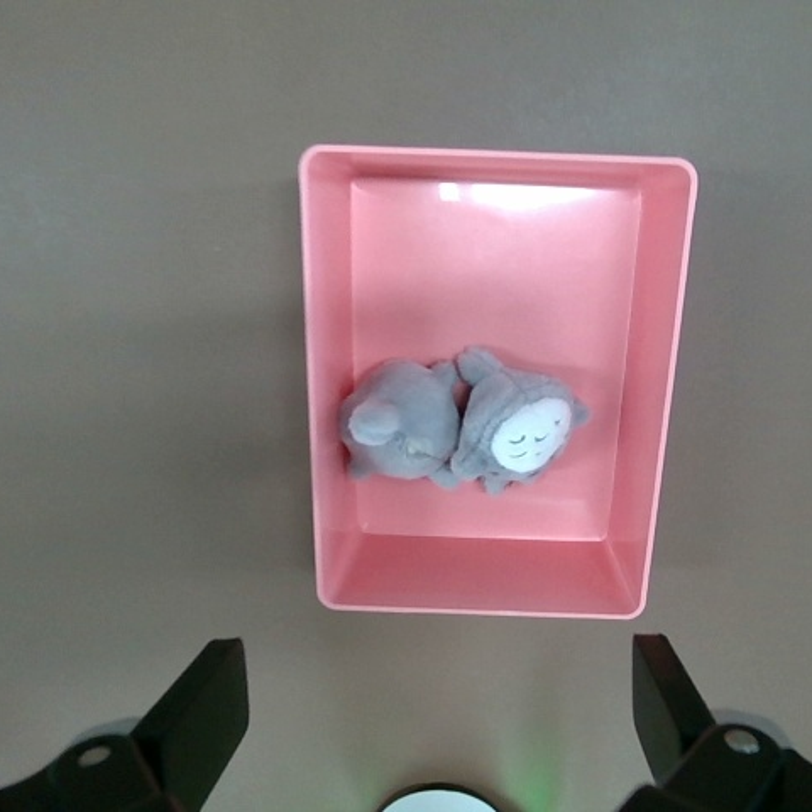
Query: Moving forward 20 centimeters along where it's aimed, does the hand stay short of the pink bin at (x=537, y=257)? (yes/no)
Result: yes
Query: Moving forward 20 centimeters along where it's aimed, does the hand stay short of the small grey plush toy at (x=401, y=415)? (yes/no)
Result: yes
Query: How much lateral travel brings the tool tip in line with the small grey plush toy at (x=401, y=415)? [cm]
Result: 4.4 centimeters left
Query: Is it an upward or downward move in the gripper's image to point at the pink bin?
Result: up
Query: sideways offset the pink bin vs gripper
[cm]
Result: 5.6 centimeters right
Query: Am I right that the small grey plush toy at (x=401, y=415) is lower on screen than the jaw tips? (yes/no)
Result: no
